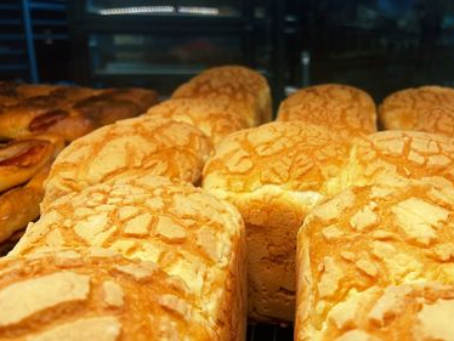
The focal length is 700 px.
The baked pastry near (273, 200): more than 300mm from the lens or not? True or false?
true
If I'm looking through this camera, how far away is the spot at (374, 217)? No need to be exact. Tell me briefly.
Depth: 351mm.
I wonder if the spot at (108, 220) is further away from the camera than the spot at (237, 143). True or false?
false
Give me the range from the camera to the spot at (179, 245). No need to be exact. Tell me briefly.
Close to 344mm.
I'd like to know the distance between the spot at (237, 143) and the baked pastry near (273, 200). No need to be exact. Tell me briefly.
The distance is about 50mm.
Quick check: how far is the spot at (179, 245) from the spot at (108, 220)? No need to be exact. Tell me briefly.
That's roughly 39mm.
